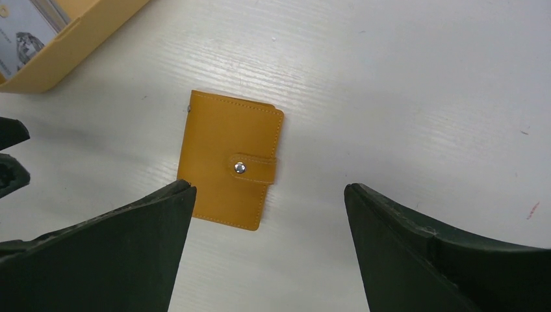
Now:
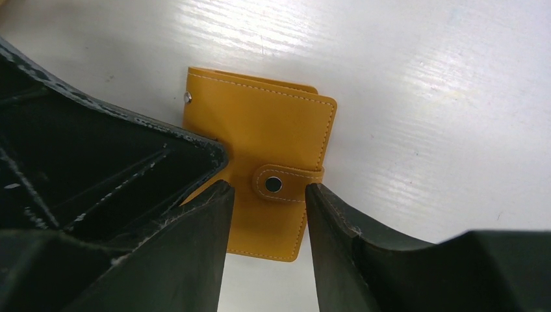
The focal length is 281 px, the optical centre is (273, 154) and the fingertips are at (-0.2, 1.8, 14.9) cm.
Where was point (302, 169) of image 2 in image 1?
[260, 157]
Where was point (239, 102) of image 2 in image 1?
[221, 112]
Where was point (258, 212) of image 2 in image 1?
[228, 188]
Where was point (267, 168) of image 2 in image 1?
[236, 156]
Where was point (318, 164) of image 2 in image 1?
[271, 155]
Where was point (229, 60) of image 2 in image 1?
[219, 87]
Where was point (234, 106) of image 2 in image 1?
[218, 115]
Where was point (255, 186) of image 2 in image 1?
[227, 169]
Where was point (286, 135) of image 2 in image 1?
[250, 134]
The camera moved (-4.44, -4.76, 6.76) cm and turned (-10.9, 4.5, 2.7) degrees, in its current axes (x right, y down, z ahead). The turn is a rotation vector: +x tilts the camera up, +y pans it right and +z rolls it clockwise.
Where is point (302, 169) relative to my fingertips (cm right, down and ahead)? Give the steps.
Match in image 1: (260, 157)
Lens distortion: small
With the camera's turn undone = (260, 157) rotated by (10.9, -4.5, -2.7) degrees = (236, 104)
Shift in x = 236 - 302 = -66 px
Pixels from centre = 236 - 273 = -37 px
Depth = (focal length * move right - pixels from centre * move ahead) / shift = (281 * (-4.44) - (-37) * 6.76) / (-66) = (-1247.64 - (-250.12)) / (-66) = -997.52 / (-66) = 15.1 cm
Right of the camera = (x - centre x) * depth / focal length = (302 - 273) * 15.1 / 281 = 1.6 cm
Down from the camera = (y - centre y) * depth / focal length = (169 - 154) * 15.1 / 281 = 0.8 cm
Offset = (right, down, depth) - fingertips = (1.6, 0.8, 15.1) - (-0.2, 1.8, 14.9) = (1.8, -1.0, 0.2) cm
Between the fingers? maybe
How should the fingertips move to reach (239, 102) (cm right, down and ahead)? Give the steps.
Match in image 1: (221, 112)
Lens distortion: small
With the camera's turn undone = (221, 112) rotated by (10.9, -4.5, -2.7) degrees = (191, 57)
Shift in x = 191 - 239 = -48 px
Pixels from centre = 191 - 273 = -82 px
Depth = (focal length * move right - pixels from centre * move ahead) / shift = (281 * (-4.44) - (-82) * 6.76) / (-48) = (-1247.64 - (-554.32)) / (-48) = -693.32 / (-48) = 14.4 cm
Right of the camera = (x - centre x) * depth / focal length = (239 - 273) * 14.4 / 281 = -1.7 cm
Down from the camera = (y - centre y) * depth / focal length = (102 - 154) * 14.4 / 281 = -2.7 cm
Offset = (right, down, depth) - fingertips = (-1.7, -2.7, 14.4) - (-0.2, 1.8, 14.9) = (-1.5, -4.5, -0.5) cm
Between the fingers? no
